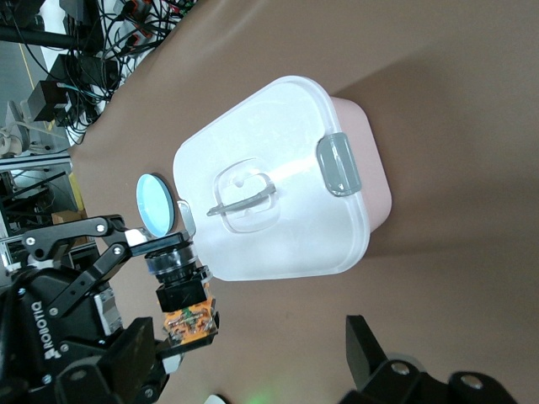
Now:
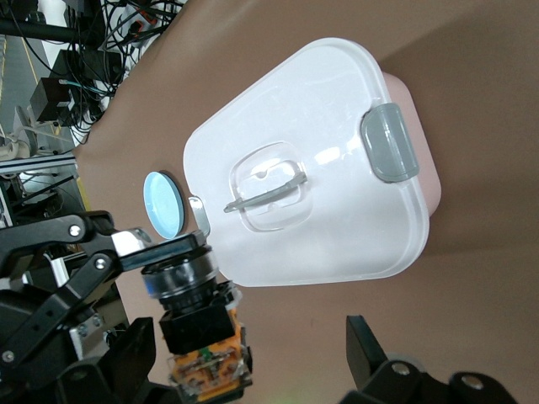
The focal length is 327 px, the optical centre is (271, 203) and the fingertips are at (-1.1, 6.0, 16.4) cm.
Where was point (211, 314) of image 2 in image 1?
[191, 286]
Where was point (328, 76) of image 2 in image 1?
[292, 107]
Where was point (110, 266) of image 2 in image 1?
[124, 252]
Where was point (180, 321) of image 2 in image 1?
[170, 289]
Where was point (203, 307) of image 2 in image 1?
[186, 281]
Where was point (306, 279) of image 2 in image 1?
[276, 274]
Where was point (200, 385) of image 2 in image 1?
[182, 333]
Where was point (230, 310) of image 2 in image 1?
[204, 284]
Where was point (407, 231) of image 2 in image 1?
[351, 236]
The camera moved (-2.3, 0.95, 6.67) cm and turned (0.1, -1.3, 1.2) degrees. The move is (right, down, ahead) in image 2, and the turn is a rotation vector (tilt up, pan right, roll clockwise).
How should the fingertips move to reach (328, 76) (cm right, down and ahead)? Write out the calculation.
Same point in image 1: (292, 107)
Lens distortion: small
Corrected for the turn = (292, 107) rotated by (-0.1, 1.3, -1.2) degrees = (297, 107)
Shift in x = 297 − 328 = -31 px
Pixels from centre = 297 − 271 = 26 px
Depth = (focal length × move right − pixels from centre × move ahead) / shift = (327 × (-2.3) − 26 × 6.67) / (-31) = (-752.1 − 173.42) / (-31) = -925.52 / (-31) = 29.9 cm
Right of the camera ≈ 5.3 cm
Down from the camera ≈ -11.7 cm
From the fingertips = (right, down, depth) − fingertips = (5.3, -11.7, 29.9) − (-1.1, 6.0, 16.4) = (6.4, -17.7, 13.5) cm
Is that point where the fingertips would close? no
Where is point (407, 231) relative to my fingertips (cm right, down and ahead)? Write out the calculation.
Same point in image 1: (351, 236)
Lens distortion: small
Corrected for the turn = (351, 236) rotated by (-0.1, 1.3, -1.2) degrees = (360, 235)
Shift in x = 360 − 407 = -47 px
Pixels from centre = 360 − 271 = 89 px
Depth = (focal length × move right − pixels from centre × move ahead) / shift = (327 × (-2.3) − 89 × 6.67) / (-47) = (-752.1 − 593.63) / (-47) = -1345.73 / (-47) = 28.6 cm
Right of the camera = (x − centre x) × depth / focal length = (407 − 271) × 28.6 / 327 = 11.9 cm
Down from the camera = (y − centre y) × depth / focal length = (231 − 203) × 28.6 / 327 = 2.4 cm
From the fingertips = (right, down, depth) − fingertips = (11.9, 2.4, 28.6) − (-1.1, 6.0, 16.4) = (13.0, -3.6, 12.2) cm
Is that point where the fingertips would close? no
